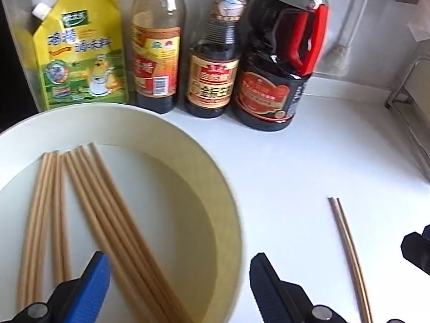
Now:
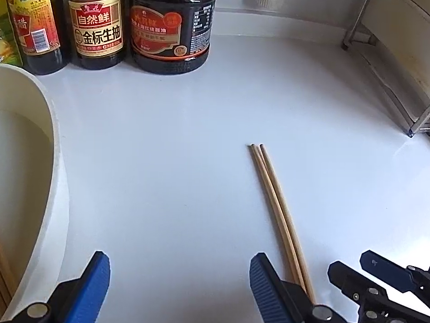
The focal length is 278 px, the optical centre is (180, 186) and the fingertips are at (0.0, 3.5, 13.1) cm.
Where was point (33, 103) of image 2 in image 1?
[173, 148]
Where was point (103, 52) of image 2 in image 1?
[215, 105]
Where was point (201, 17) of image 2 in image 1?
[300, 90]
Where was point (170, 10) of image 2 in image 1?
[282, 83]
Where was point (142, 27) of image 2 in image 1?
[253, 91]
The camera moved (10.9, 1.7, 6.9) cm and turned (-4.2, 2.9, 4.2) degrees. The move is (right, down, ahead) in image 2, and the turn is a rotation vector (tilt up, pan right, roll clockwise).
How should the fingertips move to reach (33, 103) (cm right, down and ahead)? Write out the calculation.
In image 1: (173, 148)
Lens distortion: too large to triangulate
Depth ≈ 21.1 cm
Right of the camera ≈ -12.8 cm
Down from the camera ≈ -7.1 cm
Offset = (right, down, depth) - fingertips = (-12.8, -7.1, 21.1) - (0.0, 3.5, 13.1) = (-12.8, -10.6, 8.0) cm
If I closed now, would that point be between the fingertips? no
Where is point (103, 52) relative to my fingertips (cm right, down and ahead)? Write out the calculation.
In image 1: (215, 105)
Lens distortion: too large to triangulate
Depth ≈ 29.4 cm
Right of the camera ≈ -9.1 cm
Down from the camera ≈ -15.7 cm
Offset = (right, down, depth) - fingertips = (-9.1, -15.7, 29.4) - (0.0, 3.5, 13.1) = (-9.1, -19.2, 16.3) cm
If I closed now, would that point be between the fingertips? no
